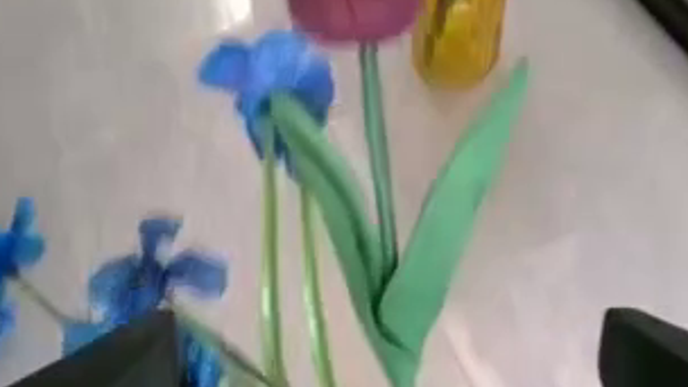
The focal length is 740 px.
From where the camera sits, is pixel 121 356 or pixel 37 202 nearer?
pixel 121 356

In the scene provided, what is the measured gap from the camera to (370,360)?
0.436 meters

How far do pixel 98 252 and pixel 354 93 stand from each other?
214mm

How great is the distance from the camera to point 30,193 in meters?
0.533

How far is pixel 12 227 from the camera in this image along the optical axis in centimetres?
51.1

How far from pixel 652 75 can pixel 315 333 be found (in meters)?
0.299

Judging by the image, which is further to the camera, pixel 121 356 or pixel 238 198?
pixel 238 198

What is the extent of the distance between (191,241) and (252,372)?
0.108 metres

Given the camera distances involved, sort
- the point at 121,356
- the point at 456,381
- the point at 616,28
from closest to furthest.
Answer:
the point at 121,356 → the point at 456,381 → the point at 616,28

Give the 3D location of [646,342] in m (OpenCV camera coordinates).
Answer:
(0.039, 0.020, 0.097)

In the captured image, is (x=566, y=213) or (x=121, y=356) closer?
(x=121, y=356)

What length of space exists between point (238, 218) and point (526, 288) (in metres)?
0.193

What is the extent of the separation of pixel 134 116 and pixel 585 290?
34.7 centimetres

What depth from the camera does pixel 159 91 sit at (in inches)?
22.59

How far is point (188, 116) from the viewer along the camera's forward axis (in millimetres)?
557

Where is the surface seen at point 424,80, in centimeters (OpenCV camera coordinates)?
(5.8, -8.2, 54.9)

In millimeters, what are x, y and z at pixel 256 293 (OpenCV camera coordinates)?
(-56, 64, 469)

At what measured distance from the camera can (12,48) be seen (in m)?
0.621

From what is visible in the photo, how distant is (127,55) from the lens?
1.969 ft

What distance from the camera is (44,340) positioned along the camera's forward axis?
0.466m

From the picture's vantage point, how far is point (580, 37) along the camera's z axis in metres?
0.556

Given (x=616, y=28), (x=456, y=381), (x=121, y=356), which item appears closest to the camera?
(x=121, y=356)

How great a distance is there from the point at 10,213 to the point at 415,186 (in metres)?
0.289
